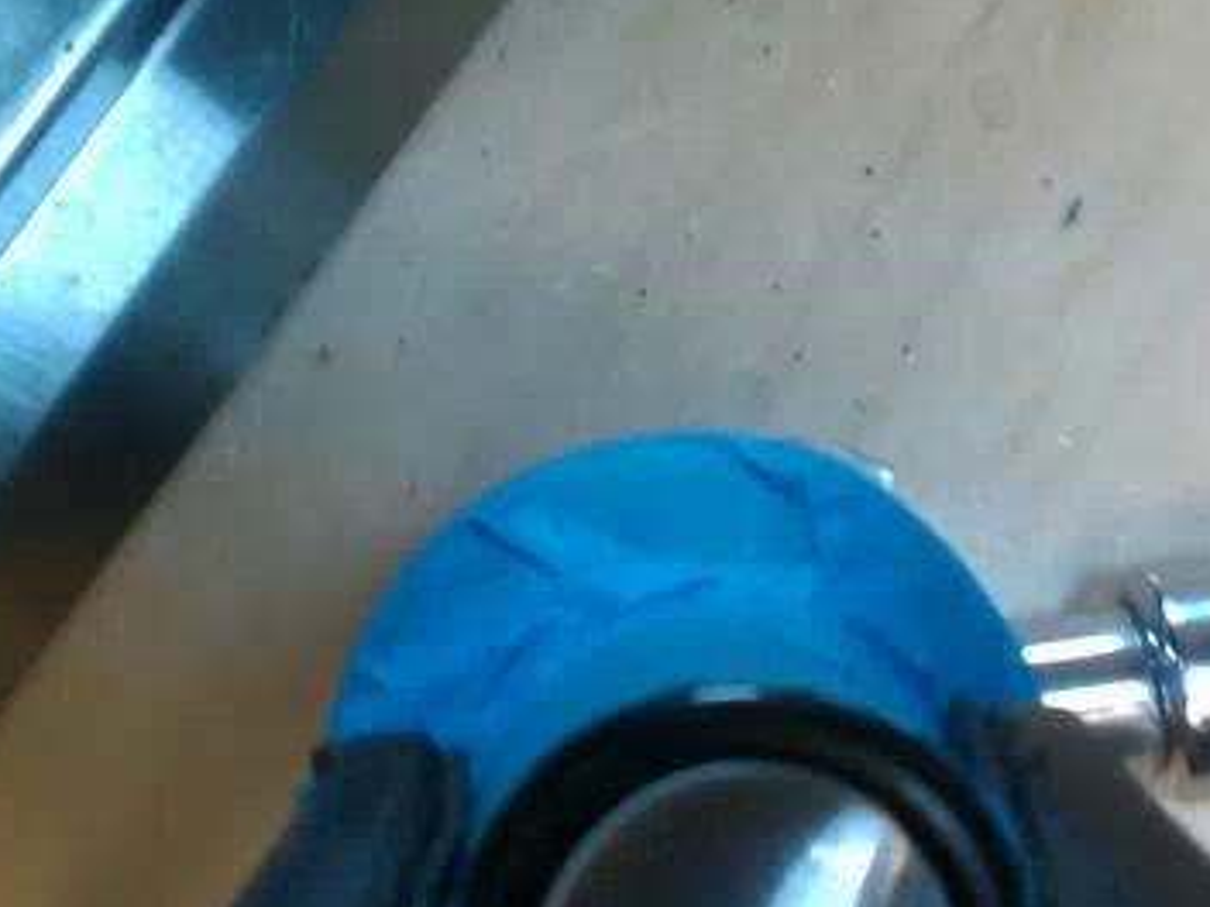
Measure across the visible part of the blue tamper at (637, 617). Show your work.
Real size: about 4.3 cm
Edges: (343, 675), (957, 554)
Size in the image = sqrt((957 - 343)^2 + (675 - 554)^2) = 626 px
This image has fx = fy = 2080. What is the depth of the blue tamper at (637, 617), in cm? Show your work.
Distance = focal length * real size / size in the image = 2080 * 4.3 / 626 = 14.3 cm
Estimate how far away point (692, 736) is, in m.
0.086
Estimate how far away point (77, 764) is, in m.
0.229
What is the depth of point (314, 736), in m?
0.231
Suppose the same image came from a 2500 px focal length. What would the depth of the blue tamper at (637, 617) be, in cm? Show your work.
Distance = focal length * real size / size in the image = 2500 * 4.3 / 626 = 17.2 cm
